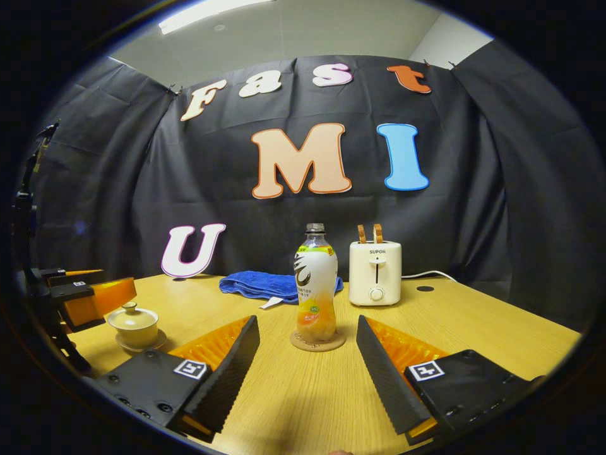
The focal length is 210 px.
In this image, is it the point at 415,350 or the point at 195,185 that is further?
the point at 195,185

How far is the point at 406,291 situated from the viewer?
53.9 cm

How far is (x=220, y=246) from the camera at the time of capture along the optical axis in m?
0.88

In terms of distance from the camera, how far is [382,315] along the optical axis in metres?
0.38

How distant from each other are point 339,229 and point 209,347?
674 millimetres

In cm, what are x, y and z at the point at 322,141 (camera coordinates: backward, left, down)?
(-70.5, -7.0, -37.8)

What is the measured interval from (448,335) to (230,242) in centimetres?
87.9

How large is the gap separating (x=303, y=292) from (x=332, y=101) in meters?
0.86

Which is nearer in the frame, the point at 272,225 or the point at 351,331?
the point at 351,331

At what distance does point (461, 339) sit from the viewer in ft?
0.68

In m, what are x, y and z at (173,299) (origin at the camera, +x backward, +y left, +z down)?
(-0.458, 0.381, 0.231)

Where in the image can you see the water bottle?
(316,284)

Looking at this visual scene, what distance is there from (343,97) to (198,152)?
0.78 meters

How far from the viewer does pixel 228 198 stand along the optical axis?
33.49 inches

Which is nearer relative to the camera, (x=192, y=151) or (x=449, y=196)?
(x=449, y=196)

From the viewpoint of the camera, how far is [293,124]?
2.424 feet

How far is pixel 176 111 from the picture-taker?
0.93 meters

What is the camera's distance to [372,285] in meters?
0.44
